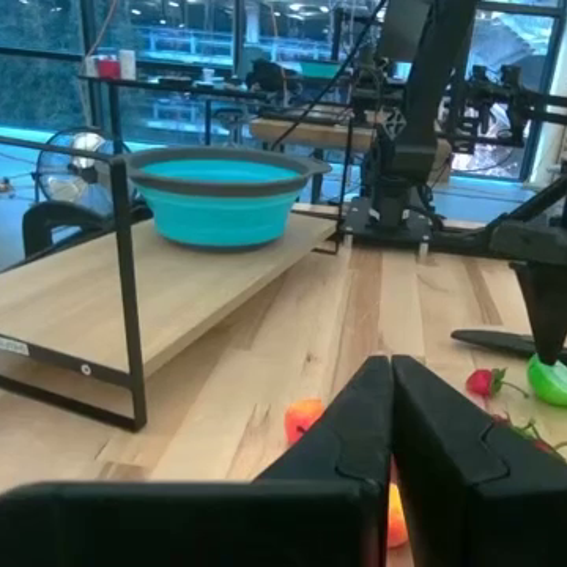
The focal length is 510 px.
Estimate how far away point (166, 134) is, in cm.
357.6
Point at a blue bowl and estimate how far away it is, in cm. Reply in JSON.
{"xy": [218, 191], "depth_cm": 47.9}
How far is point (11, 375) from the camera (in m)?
0.389
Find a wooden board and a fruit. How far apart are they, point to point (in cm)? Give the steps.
Wooden board: pixel (48, 304), depth ≈ 40.4 cm
Fruit: pixel (300, 410), depth ≈ 34.3 cm
Difference across the image ≈ 21.8 cm
Depth difference = 40.4 - 34.3 = 6.1 cm
Straight-line distance = sqrt(difference across the image^2 + depth difference^2) = sqrt(21.8^2 + 6.1^2) = 22.6 cm
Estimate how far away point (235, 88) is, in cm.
327.3
